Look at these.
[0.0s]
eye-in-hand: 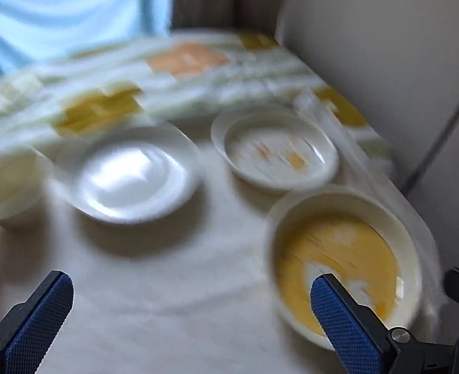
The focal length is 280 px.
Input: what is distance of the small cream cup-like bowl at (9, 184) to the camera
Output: 31.5 cm
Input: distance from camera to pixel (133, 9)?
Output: 129.9 cm
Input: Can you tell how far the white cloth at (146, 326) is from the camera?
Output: 26.1 cm
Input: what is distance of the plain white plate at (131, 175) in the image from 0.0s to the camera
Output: 39.5 cm
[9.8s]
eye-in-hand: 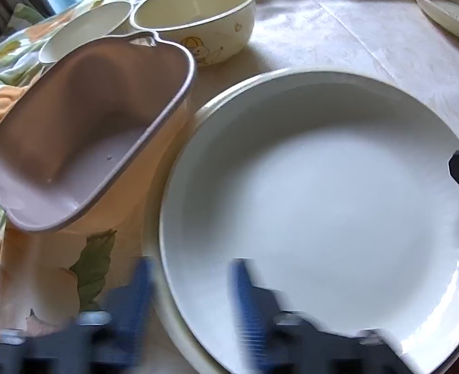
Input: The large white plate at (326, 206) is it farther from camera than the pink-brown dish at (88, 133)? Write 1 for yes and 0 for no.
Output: 0
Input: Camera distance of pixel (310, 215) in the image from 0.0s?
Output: 36.1 cm
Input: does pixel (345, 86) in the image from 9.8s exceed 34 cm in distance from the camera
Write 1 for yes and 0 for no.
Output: 0
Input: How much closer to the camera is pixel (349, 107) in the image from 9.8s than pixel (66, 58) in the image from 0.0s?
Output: 83.1 cm
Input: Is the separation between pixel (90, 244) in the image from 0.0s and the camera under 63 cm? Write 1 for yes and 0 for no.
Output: 1
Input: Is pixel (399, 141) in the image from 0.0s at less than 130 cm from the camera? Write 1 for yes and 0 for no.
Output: 1
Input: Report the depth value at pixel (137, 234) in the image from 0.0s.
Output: 33.4 cm
